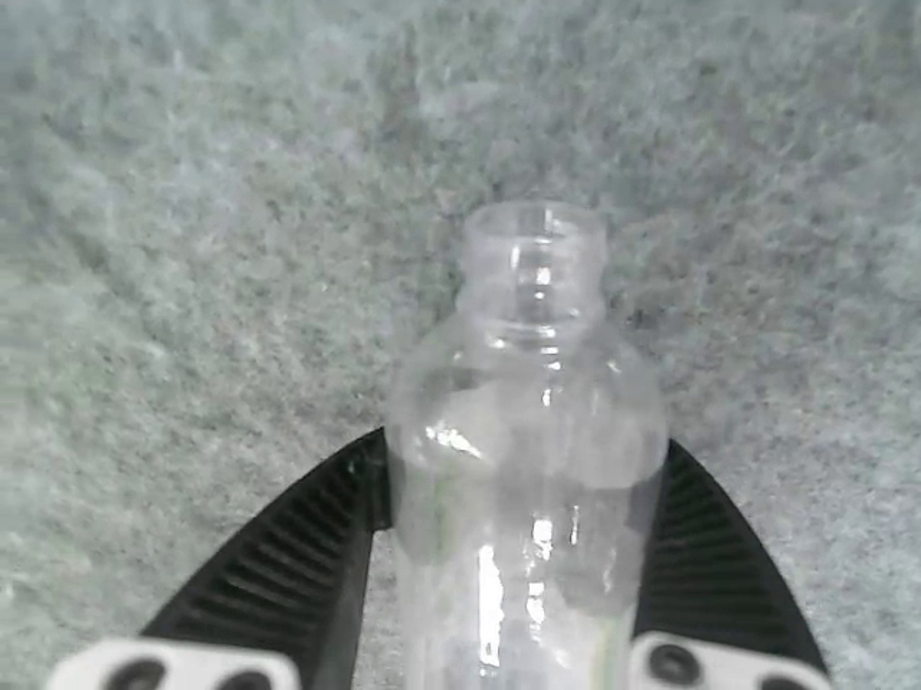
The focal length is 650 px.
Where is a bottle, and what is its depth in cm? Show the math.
Location: (528, 437)
Edges: (389, 445), (667, 445)
Size in the image = 667 - 389 = 278 px
Physical size ≈ 5.0 cm
Distance from the camera = focal length · physical size / size in the image = 650 · 5.0 / 278 = 11.7 cm
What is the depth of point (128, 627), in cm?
16.6
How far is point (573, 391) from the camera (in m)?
0.111
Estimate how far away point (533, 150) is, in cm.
9.9
